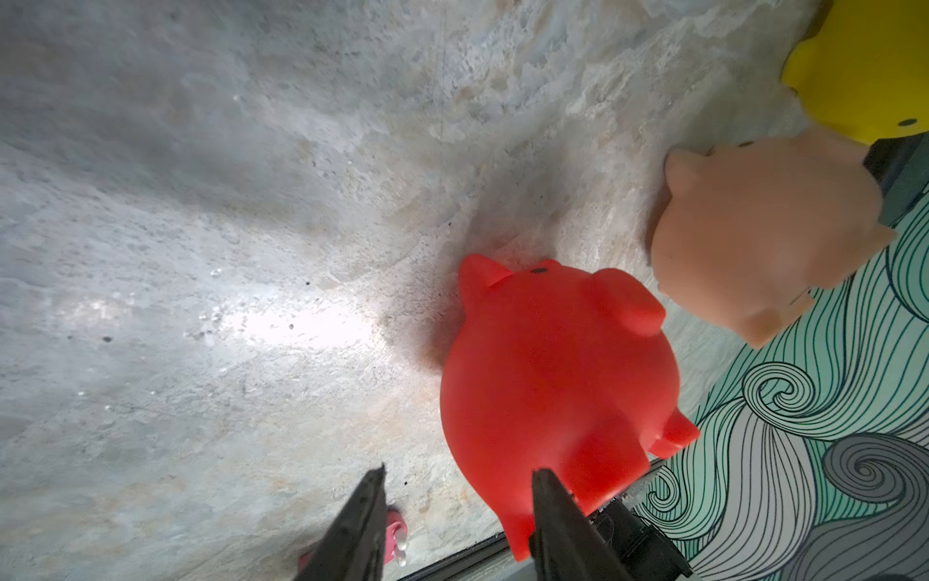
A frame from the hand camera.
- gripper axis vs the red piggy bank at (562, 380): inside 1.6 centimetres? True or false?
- false
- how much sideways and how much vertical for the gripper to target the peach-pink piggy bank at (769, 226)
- 17.4 centimetres to the right, 3.9 centimetres up
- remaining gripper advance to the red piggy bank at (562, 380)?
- 3.4 centimetres
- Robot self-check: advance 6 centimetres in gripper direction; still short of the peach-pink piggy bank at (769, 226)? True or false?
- true
